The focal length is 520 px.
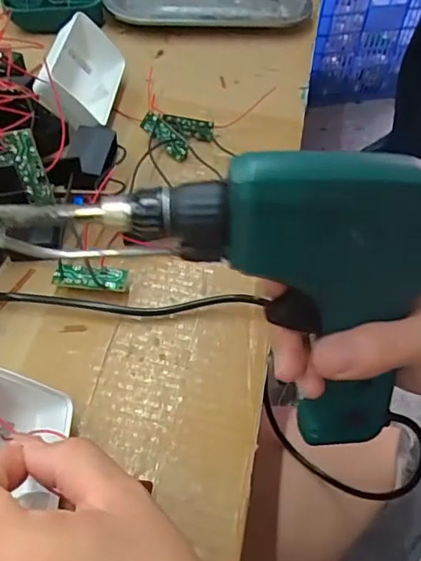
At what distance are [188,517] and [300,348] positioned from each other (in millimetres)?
96

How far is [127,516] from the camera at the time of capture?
0.18 meters

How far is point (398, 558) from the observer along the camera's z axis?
346 millimetres

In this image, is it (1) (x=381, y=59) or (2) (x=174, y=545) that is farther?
(1) (x=381, y=59)

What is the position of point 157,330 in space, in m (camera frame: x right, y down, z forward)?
(-0.031, 0.029, 0.304)

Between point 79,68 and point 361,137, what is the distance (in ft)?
5.10

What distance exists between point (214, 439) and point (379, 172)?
6.26 inches

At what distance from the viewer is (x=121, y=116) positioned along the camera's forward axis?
16.63 inches

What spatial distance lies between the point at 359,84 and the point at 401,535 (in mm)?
1777

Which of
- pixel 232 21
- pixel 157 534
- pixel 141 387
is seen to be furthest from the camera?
pixel 232 21

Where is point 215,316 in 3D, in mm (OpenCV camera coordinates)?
(3, 22, 313)

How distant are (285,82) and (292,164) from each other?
0.31 m

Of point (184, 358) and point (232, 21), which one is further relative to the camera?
point (232, 21)

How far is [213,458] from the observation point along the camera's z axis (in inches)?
10.33

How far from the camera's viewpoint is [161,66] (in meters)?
0.46

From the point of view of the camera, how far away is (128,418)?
27.1cm

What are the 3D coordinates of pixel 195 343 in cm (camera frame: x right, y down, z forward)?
(-0.9, 3.7, 30.1)

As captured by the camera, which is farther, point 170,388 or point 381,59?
point 381,59

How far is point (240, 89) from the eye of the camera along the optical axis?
0.46 metres

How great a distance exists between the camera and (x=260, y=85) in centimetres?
46.0

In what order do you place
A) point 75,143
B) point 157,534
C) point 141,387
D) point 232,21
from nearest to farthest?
point 157,534
point 141,387
point 75,143
point 232,21

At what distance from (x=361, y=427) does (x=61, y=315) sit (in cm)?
18.1

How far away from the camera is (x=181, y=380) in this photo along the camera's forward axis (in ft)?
0.94
